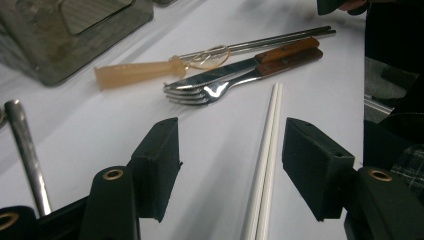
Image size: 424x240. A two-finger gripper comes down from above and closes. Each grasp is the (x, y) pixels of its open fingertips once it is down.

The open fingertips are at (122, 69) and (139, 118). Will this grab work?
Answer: No

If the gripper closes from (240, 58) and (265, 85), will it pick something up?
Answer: Yes

